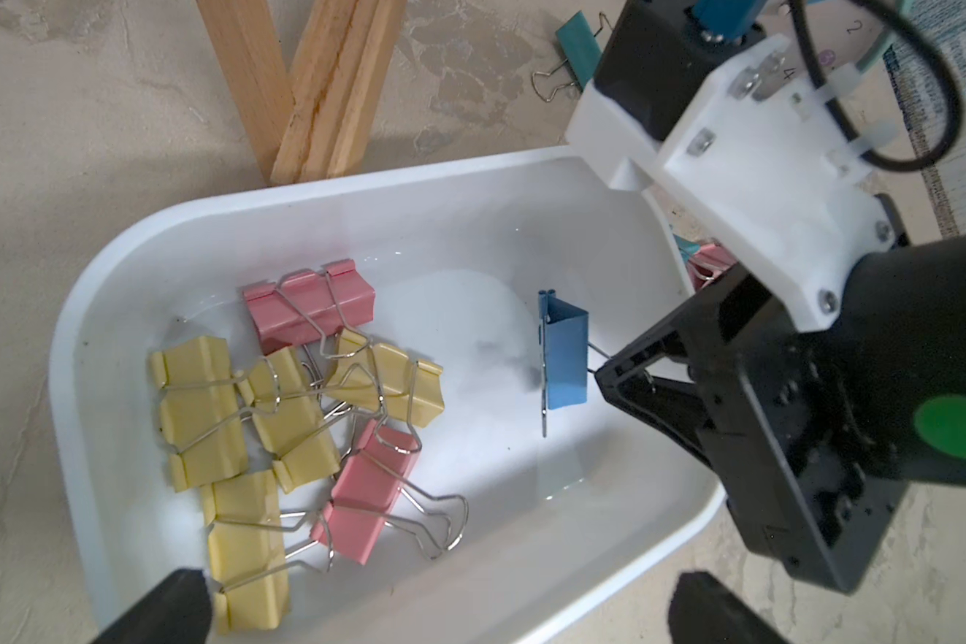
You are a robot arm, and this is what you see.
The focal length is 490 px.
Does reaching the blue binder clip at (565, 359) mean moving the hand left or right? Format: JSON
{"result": "right"}
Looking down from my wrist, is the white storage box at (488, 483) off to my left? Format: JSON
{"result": false}
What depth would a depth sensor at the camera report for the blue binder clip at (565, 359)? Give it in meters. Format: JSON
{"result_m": 0.248}
